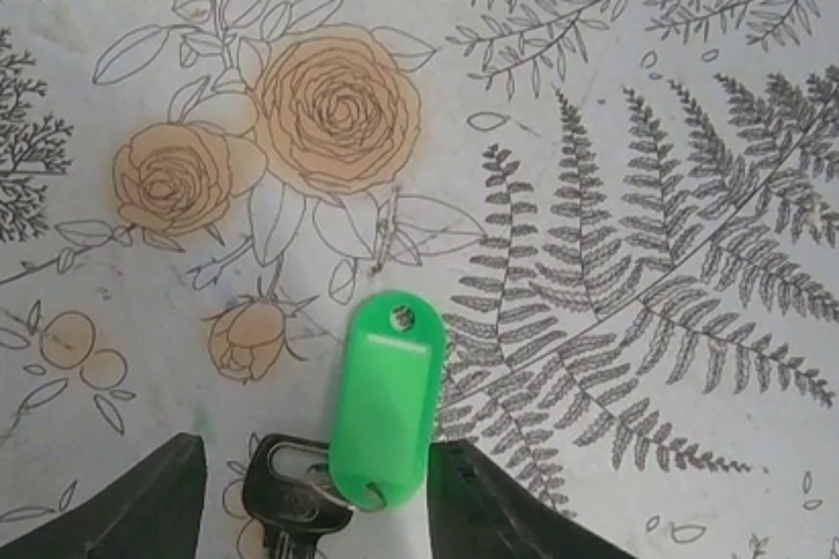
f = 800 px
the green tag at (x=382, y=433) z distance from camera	17.6 cm
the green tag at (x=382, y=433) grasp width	2.1 cm
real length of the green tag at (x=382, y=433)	4.9 cm
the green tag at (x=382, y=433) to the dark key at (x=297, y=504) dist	2.4 cm
